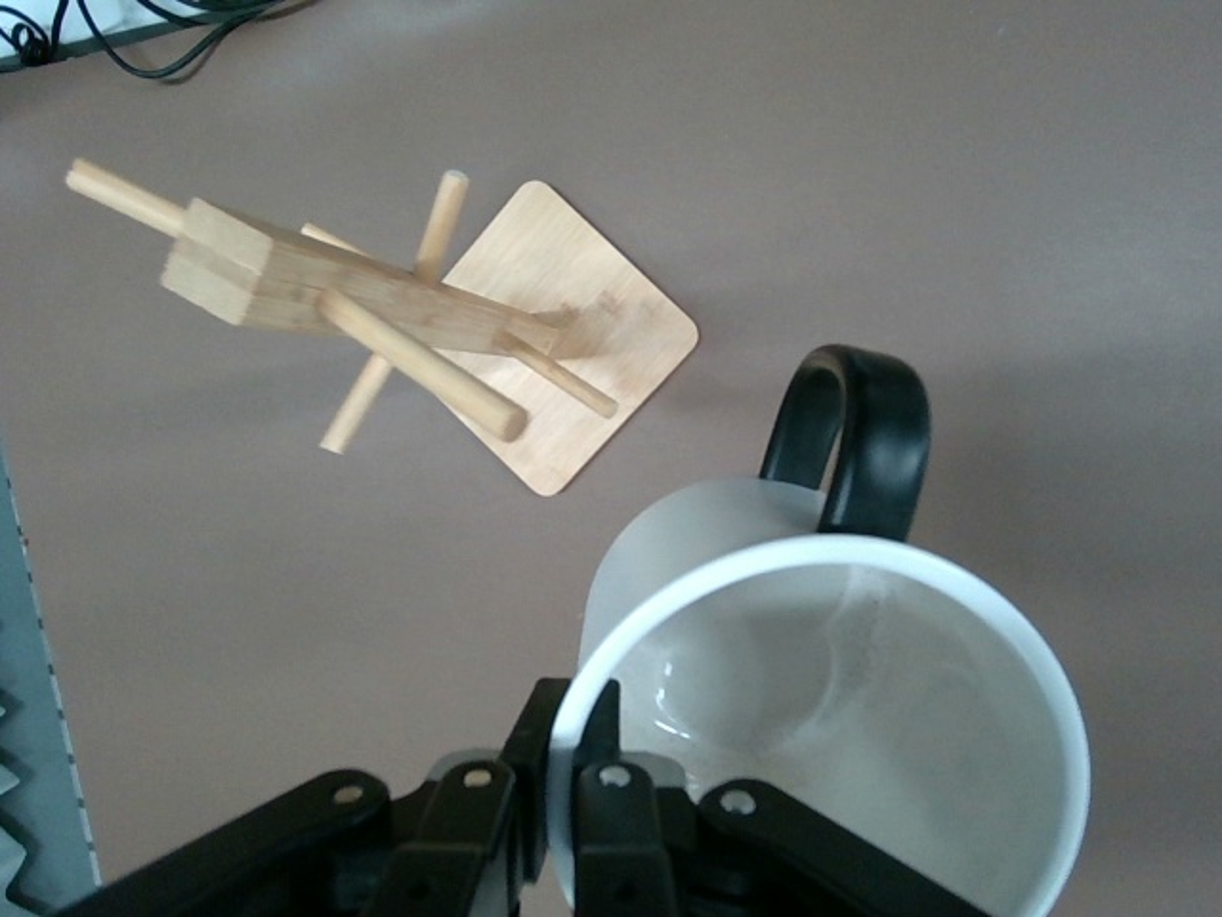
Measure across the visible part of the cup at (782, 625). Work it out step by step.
Physical size ≈ 7.6 cm
Opposite edges: (585, 619), (1037, 635)
Size in pixels = √((1037 − 585)² + (635 − 619)²) = 452 px
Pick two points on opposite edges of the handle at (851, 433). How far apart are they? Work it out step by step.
Physical size ≈ 3.2 cm
Opposite edges: (827, 531), (872, 351)
Size in pixels = √((872 − 827)² + (531 − 351)²) = 186 px
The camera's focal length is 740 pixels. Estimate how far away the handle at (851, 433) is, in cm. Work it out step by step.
Depth = focal length × physical size / size in pixels = 740 × 3.2 / 186 = 12.7 cm
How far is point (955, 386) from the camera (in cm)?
48.2
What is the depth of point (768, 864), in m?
0.099
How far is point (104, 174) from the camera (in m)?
0.208
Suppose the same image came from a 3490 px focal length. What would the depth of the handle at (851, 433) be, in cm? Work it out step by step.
Depth = focal length × physical size / size in pixels = 3490 × 3.2 / 186 = 60.0 cm
